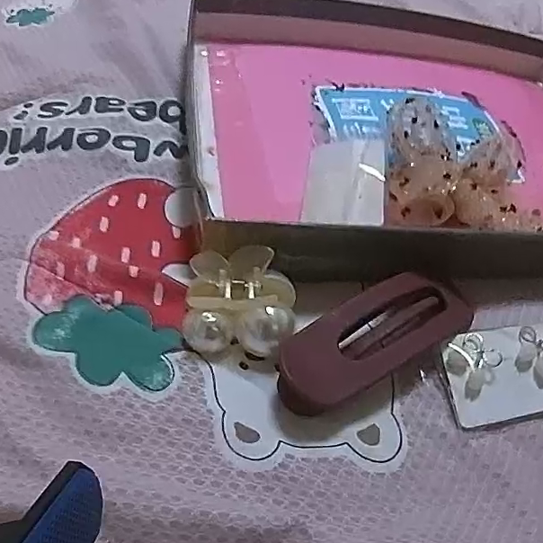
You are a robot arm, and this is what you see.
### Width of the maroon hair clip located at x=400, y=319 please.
Roughly 0.032 m

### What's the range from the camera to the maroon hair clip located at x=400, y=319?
Roughly 0.222 m

